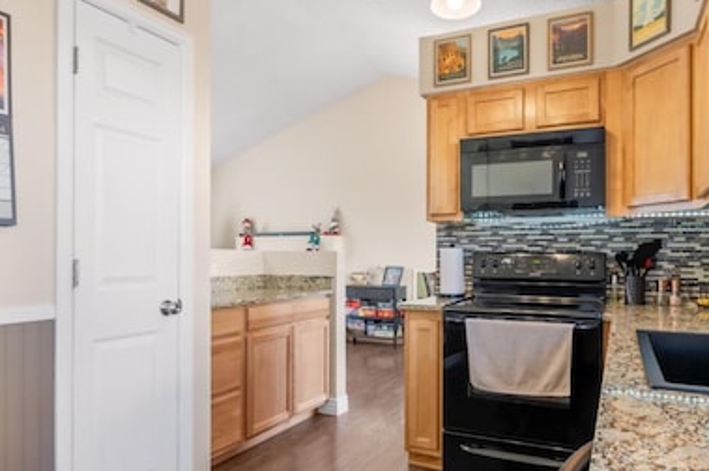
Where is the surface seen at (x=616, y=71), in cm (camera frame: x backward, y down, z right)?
(-267, -82, 133)

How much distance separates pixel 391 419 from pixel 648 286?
6.09ft

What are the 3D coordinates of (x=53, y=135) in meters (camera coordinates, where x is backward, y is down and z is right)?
(-1.85, -0.31, -0.96)

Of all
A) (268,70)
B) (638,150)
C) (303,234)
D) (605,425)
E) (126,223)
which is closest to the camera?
(605,425)

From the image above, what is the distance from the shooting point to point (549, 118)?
2827 millimetres

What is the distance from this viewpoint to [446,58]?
310 cm

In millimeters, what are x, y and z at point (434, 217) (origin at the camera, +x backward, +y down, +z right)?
(-3133, -97, 482)

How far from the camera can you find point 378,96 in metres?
7.19

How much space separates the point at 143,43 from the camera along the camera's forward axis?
2.20 m

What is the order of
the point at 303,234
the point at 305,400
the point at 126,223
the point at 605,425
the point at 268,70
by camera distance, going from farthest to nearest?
the point at 303,234 → the point at 268,70 → the point at 305,400 → the point at 126,223 → the point at 605,425

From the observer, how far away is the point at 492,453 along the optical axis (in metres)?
2.44

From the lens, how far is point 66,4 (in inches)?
75.2

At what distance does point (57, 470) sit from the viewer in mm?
1795

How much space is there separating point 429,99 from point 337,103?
14.7ft

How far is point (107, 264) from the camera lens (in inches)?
78.9

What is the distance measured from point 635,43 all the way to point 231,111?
537 cm

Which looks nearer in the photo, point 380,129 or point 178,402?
point 178,402

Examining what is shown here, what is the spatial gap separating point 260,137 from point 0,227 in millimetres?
6491

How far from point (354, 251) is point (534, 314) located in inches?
196

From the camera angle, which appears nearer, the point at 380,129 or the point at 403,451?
the point at 403,451

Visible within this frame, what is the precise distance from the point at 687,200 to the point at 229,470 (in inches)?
101

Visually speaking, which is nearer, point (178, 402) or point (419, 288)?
point (178, 402)

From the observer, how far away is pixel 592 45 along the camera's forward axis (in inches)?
107
